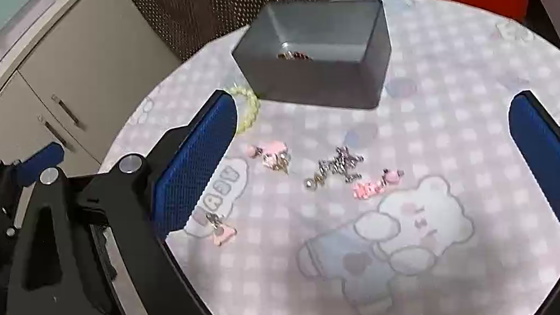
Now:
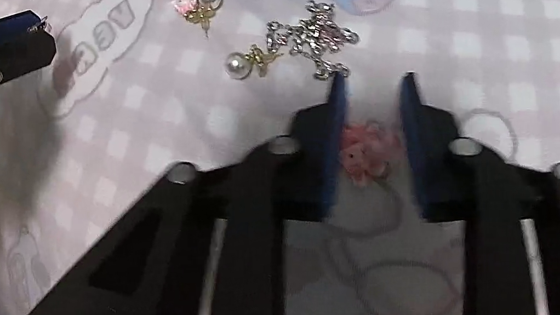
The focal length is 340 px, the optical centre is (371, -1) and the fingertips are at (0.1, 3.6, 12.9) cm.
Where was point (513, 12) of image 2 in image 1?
[438, 124]
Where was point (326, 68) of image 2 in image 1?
[350, 177]
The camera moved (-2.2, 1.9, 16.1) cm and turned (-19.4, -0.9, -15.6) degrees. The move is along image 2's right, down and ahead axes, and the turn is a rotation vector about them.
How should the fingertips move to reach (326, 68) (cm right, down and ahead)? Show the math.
Same point in image 1: (350, 177)
Lens distortion: too large to triangulate
Estimated depth ≈ 13.5 cm
Right of the camera = (x - centre x) * depth / focal length = (326 - 371) * 13.5 / 340 = -1.8 cm
Down from the camera = (y - centre y) * depth / focal length = (68 - (-1)) * 13.5 / 340 = 2.7 cm
From the fingertips = (right, down, depth) - fingertips = (-1.8, 2.7, 13.5) - (0.1, 3.6, 12.9) = (-1.9, -0.9, 0.6) cm
Between the fingers? maybe
